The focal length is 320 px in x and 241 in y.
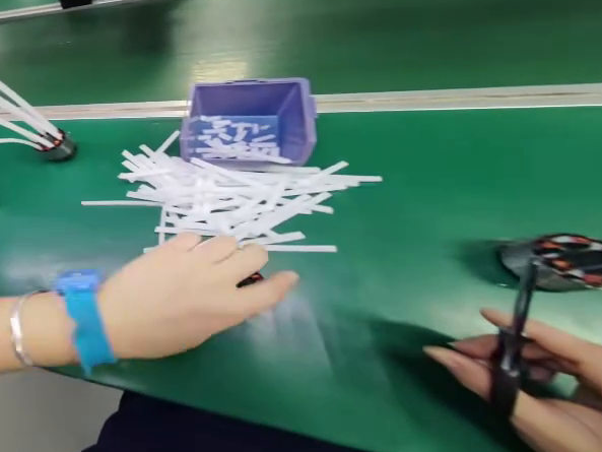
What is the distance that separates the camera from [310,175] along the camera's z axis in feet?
1.31

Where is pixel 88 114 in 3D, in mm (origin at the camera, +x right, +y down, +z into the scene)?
(-237, -193, 359)

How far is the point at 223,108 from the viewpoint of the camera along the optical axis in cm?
41.1

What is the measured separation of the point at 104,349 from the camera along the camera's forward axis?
0.18m

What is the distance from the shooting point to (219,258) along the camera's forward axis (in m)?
0.24

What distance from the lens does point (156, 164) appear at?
35.4 cm

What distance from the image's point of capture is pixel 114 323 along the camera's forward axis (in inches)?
7.38

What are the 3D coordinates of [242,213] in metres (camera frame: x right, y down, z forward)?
(-0.044, -0.013, 0.355)

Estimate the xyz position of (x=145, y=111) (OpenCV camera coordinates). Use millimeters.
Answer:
(-167, -199, 398)

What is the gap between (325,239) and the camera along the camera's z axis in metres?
0.38

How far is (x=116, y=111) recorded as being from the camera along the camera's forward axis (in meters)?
0.38

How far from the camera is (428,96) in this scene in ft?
1.65
